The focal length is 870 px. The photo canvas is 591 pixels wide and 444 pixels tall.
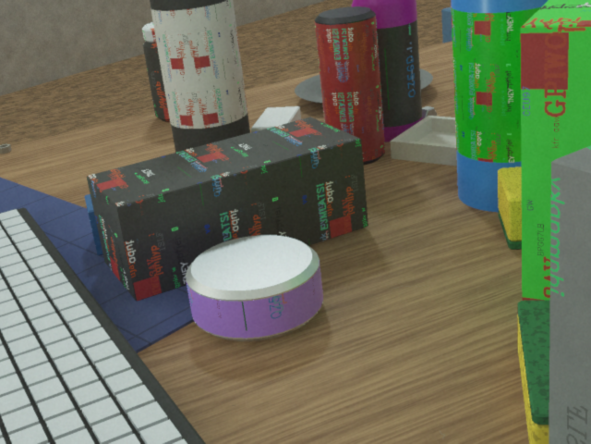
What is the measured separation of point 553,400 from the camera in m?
0.31

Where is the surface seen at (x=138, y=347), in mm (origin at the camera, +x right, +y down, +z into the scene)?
(-97, 77, 536)

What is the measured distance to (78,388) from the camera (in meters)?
0.47

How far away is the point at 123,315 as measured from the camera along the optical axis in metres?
0.58

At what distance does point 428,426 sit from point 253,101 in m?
0.65

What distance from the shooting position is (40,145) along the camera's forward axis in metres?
0.96

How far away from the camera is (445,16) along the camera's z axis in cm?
248.8

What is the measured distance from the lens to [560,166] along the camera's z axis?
0.907 ft

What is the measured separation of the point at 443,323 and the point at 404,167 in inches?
10.58

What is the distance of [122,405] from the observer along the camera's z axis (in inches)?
17.79

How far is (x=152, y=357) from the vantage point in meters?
0.53

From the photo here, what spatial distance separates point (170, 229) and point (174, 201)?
0.02m

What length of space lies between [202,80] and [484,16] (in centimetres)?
28.5

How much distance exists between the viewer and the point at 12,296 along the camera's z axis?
588 millimetres

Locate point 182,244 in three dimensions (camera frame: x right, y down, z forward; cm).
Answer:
(-7.7, 1.5, 59.4)

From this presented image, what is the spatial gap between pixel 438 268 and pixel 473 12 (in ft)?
0.60

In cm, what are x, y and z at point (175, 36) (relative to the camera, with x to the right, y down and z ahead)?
(-10.8, -16.7, 78.3)

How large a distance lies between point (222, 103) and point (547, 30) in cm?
41.7
